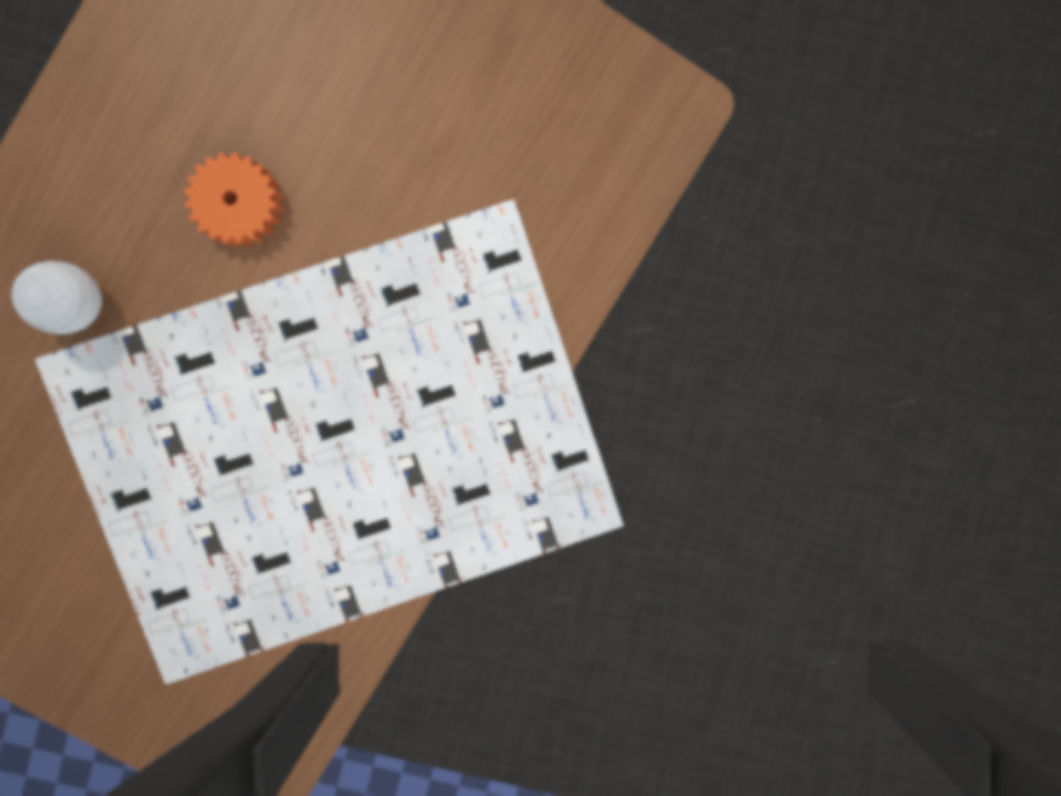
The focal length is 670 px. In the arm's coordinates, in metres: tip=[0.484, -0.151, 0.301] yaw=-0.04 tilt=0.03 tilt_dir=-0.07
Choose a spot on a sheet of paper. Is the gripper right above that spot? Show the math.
Sheet of paper: pixel (332, 441)
Spot straight below the gripper: (551, 446)
Error right in the picture: about -0.132 m
Error up in the picture: about 0.004 m
Picture right, in the arm's axes = (cos(yaw), sin(yaw)) = (cos(-0.04), sin(-0.04)) = (0.999, -0.040)
Picture up, in the arm's axes = (-sin(yaw), cos(yaw)) = (0.040, 0.999)
Move = error right * picture right + error up * picture up = -0.132 * (0.999, -0.040) + 0.004 * (0.040, 0.999) = (-0.132, 0.009) m
New position = tip + move = (0.484, -0.151) + (-0.132, 0.009) = (0.352, -0.142) m
Distance to move = sqrt((-0.132)^2 + 0.009^2) = 0.132 m
Lined up (within 0.02 m)? 0.132 >= 0.02, so no
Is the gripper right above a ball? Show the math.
Ball: pixel (56, 297)
Spot straight below the gripper: (551, 446)
Error right in the picture: about -0.266 m
Error up in the picture: about 0.085 m
Picture right, in the arm's axes = (cos(yaw), sin(yaw)) = (cos(-0.04), sin(-0.04)) = (0.999, -0.040)
Picture up, in the arm's axes = (-sin(yaw), cos(yaw)) = (0.040, 0.999)
Move = error right * picture right + error up * picture up = -0.266 * (0.999, -0.040) + 0.085 * (0.040, 0.999) = (-0.262, 0.096) m
New position = tip + move = (0.484, -0.151) + (-0.262, 0.096) = (0.222, -0.055) m
Distance to move = sqrt((-0.262)^2 + 0.096^2) = 0.279 m
Lined up (within 0.02 m)? 0.279 >= 0.02, so no
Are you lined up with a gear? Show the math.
Gear: pixel (222, 193)
Spot straight below the gripper: (551, 446)
Error right in the picture: about -0.188 m
Error up in the picture: about 0.147 m
Picture right, in the arm's axes = (cos(yaw), sin(yaw)) = (cos(-0.04), sin(-0.04)) = (0.999, -0.040)
Picture up, in the arm's axes = (-sin(yaw), cos(yaw)) = (0.040, 0.999)
Move = error right * picture right + error up * picture up = -0.188 * (0.999, -0.040) + 0.147 * (0.040, 0.999) = (-0.182, 0.154) m
New position = tip + move = (0.484, -0.151) + (-0.182, 0.154) = (0.302, 0.003) m
Distance to move = sqrt((-0.182)^2 + 0.154^2) = 0.238 m
Lined up (within 0.02 m)? 0.238 >= 0.02, so no
